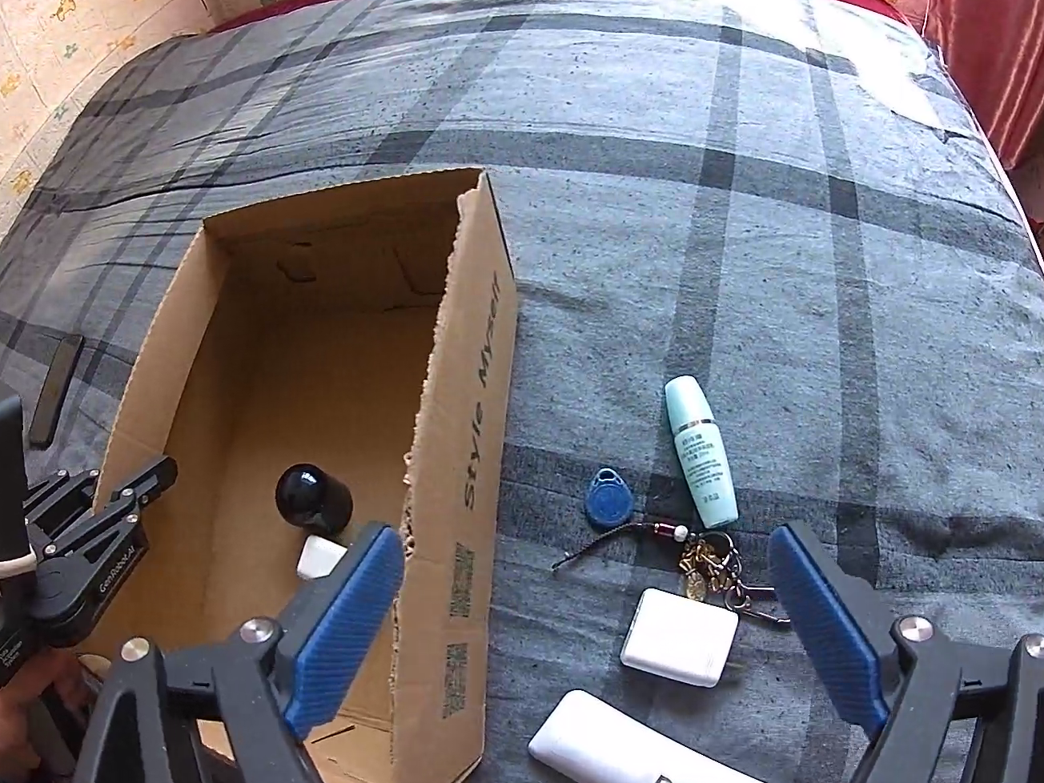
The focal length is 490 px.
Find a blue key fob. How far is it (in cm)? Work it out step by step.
Position in the image: (609, 497)
Edges: (584, 499), (633, 499)
Span in the image = 633 - 584 = 49 px
Actual span ≈ 2.7 cm
Depth = focal length · actual span / span in the image = 490 · 2.7 / 49 = 27.0 cm
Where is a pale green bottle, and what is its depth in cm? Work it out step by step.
Position in the image: (702, 451)
Edges: (678, 458), (724, 444)
Span in the image = √((724 - 678)² + (458 - 444)²) = 48 px
Actual span ≈ 2.6 cm
Depth = focal length · actual span / span in the image = 490 · 2.6 / 48 = 26.5 cm
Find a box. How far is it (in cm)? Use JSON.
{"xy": [478, 396], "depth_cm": 23.0}
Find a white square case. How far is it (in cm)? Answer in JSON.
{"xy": [679, 636], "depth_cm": 21.6}
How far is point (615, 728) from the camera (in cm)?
20.3
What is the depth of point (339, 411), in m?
0.298
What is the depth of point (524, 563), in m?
0.254
